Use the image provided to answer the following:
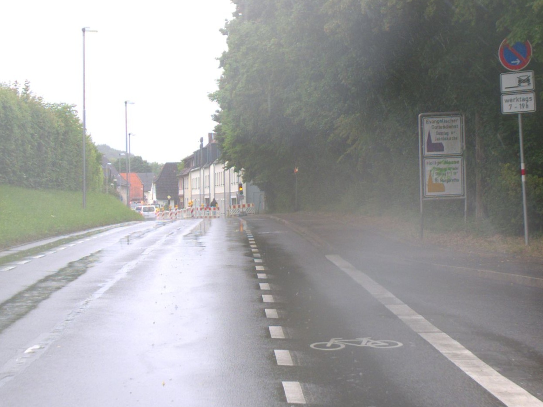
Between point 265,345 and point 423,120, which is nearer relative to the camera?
point 265,345

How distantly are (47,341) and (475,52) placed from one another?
14634mm

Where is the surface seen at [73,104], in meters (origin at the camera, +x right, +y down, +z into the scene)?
(-10.00, -4.99, 76.04)

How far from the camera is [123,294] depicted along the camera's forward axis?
726 inches

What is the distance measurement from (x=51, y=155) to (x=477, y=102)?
134ft

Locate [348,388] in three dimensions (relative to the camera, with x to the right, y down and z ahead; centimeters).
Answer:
(54, 130, 1071)

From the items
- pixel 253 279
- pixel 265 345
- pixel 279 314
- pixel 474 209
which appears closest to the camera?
pixel 265 345

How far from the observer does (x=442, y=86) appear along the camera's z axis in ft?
109

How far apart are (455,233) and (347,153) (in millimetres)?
23483

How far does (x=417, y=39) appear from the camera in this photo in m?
30.2

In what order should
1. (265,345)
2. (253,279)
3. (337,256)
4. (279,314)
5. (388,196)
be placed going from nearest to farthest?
1. (265,345)
2. (279,314)
3. (253,279)
4. (337,256)
5. (388,196)

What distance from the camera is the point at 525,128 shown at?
2676cm

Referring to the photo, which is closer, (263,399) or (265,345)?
(263,399)

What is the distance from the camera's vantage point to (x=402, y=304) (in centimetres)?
1710

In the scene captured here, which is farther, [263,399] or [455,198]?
[455,198]

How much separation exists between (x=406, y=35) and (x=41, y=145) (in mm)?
33399

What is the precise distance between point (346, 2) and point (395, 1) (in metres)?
1.66

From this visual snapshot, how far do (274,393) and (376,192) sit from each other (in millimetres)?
42528

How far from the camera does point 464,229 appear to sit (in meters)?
30.9

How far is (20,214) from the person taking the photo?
126 ft

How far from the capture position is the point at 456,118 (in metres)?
28.9

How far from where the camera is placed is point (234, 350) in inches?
502

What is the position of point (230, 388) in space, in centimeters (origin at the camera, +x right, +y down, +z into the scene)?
(-28, 127, 1043)
